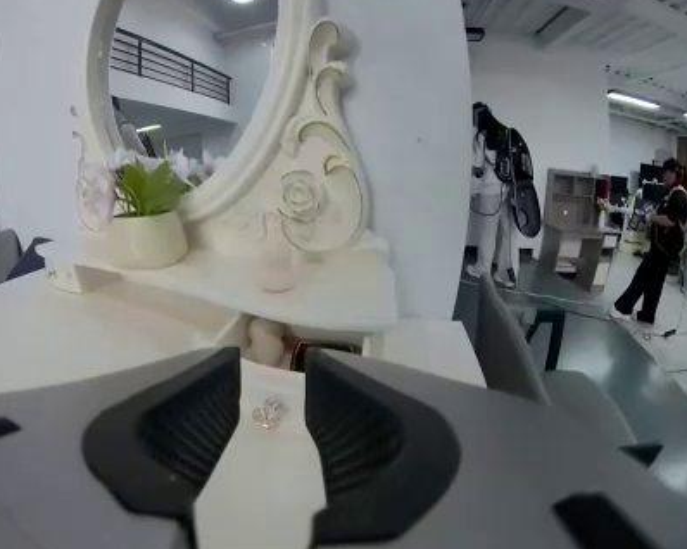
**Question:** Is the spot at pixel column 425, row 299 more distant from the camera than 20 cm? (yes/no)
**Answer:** Yes

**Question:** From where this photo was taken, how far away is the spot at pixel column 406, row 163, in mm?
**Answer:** 339 mm

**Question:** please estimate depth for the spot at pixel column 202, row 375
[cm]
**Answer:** 8.0 cm

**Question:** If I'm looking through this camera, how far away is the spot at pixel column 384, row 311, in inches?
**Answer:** 10.2 in

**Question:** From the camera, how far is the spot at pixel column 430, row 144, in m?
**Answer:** 0.326 m

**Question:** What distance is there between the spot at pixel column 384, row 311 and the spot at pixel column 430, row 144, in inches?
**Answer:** 9.0 in

